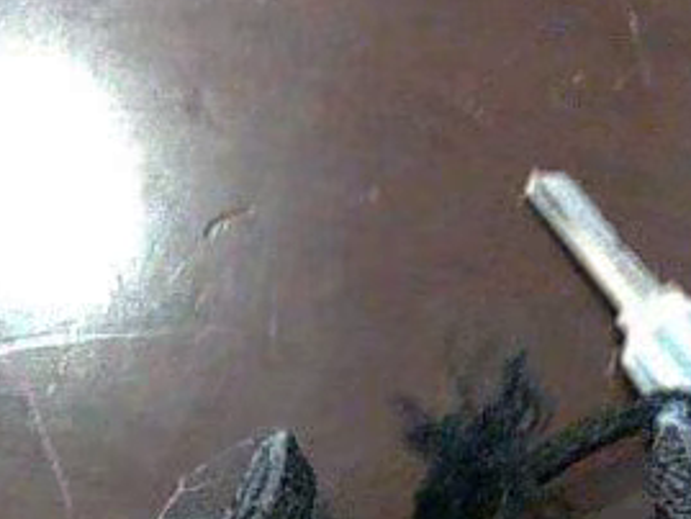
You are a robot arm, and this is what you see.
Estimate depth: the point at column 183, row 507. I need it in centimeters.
about 8.9 cm
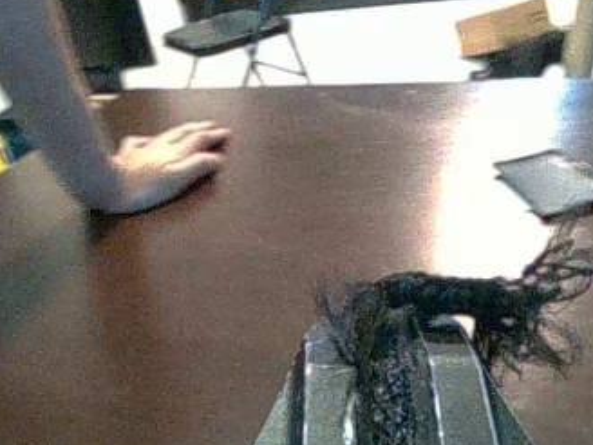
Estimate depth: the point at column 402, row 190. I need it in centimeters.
about 55.5 cm
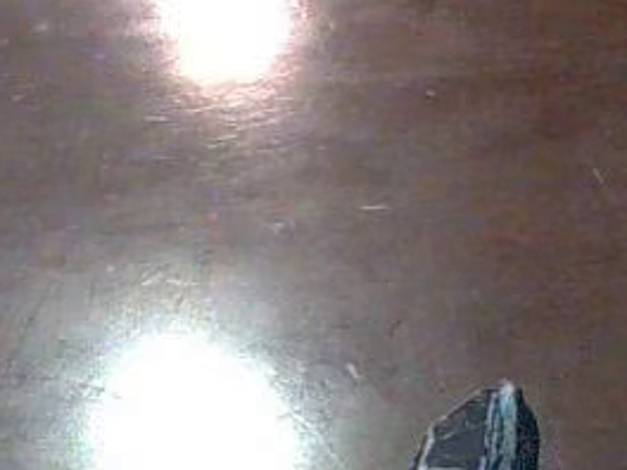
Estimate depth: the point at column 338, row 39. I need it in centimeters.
about 29.7 cm
